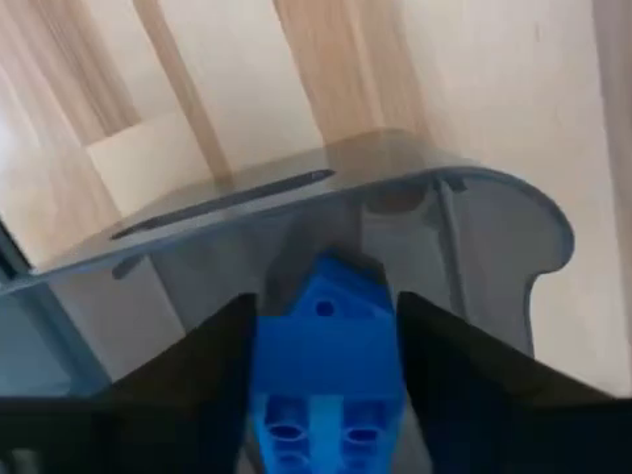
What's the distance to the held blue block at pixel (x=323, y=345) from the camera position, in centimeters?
9.5
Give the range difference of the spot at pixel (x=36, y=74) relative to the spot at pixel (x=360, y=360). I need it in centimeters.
5.7
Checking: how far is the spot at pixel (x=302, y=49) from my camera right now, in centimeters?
14.2
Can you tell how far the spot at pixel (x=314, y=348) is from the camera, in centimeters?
9.4
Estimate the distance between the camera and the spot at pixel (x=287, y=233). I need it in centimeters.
16.9
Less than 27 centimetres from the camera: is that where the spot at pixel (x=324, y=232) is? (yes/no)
Yes.
